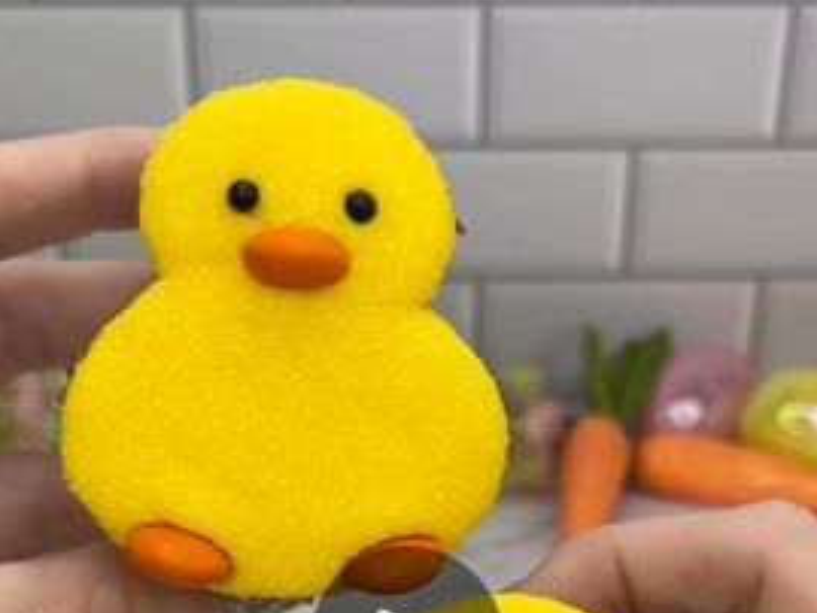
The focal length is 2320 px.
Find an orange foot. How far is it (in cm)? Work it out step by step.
Pixel: (177, 556)
Endpoints: (126, 544), (232, 572)
Apparent size = sqrt((232 - 126)^2 + (572 - 544)^2) = 110 px
Actual size ≈ 1.5 cm
Depth = focal length * actual size / apparent size = 2320 * 1.5 / 110 = 31.6 cm
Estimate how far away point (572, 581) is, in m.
0.375
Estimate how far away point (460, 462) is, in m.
0.323
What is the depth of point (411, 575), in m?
0.326
